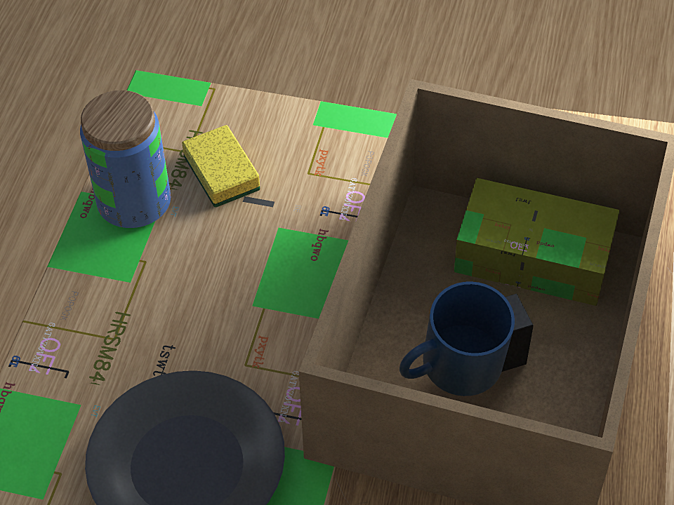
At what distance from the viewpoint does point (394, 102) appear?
118.93 inches

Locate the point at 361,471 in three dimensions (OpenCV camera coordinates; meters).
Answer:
(0.026, 0.227, 1.449)

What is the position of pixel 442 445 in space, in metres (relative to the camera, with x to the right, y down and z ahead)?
(0.102, 0.187, 1.357)

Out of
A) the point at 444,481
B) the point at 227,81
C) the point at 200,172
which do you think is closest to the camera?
the point at 444,481

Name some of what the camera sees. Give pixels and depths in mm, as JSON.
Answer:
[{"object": "plate", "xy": [186, 445], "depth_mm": 1472}, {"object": "sponge", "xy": [221, 165], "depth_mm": 1673}]

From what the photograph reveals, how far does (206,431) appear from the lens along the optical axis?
4.860 feet

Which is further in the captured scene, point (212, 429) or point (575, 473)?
point (212, 429)

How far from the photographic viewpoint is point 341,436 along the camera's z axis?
1403 mm

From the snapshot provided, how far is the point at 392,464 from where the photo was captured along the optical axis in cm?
141.7

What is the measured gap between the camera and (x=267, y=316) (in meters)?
1.57

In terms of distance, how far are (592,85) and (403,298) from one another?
62.67 inches

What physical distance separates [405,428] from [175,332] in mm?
334

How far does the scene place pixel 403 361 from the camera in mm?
1370

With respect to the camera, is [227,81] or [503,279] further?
[227,81]

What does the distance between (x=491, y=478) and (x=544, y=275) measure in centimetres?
27.7

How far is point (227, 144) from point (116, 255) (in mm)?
193

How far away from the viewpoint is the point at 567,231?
1.56 metres

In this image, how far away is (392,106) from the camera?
301.2 cm
